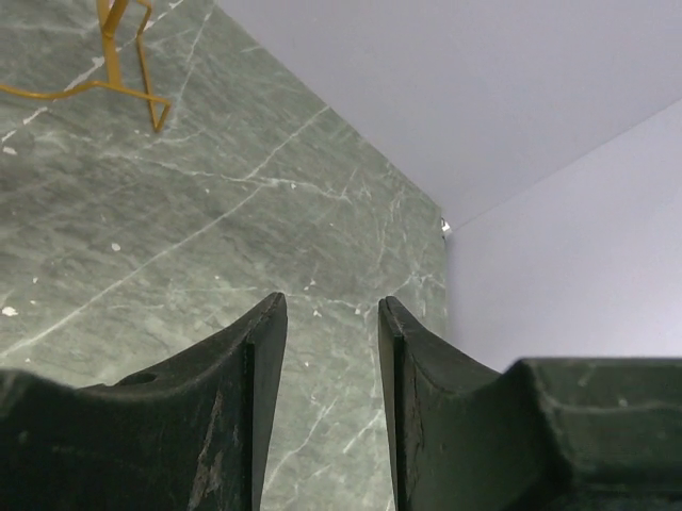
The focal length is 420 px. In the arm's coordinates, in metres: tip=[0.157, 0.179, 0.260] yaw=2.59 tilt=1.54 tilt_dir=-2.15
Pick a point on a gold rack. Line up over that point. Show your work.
Gold rack: pixel (108, 21)
Going straight down, the gripper lands at: (125, 436)
Offset right in the picture: about -0.143 m
Offset up in the picture: about 0.344 m
Picture right, in the arm's axes = (cos(yaw), sin(yaw)) = (cos(2.59), sin(2.59)) = (-0.852, 0.524)
Picture up, in the arm's axes = (-sin(yaw), cos(yaw)) = (-0.524, -0.852)
Move = offset right * picture right + offset up * picture up = -0.143 * (-0.852, 0.524) + 0.344 * (-0.524, -0.852) = (-0.058, -0.368) m
Goal = tip + move = (0.157, 0.179) + (-0.058, -0.368) = (0.099, -0.189) m
Length of the move = sqrt((-0.058)^2 + (-0.368)^2) = 0.373 m
Lined up already (within 0.02 m)? 0.373 >= 0.02, so no
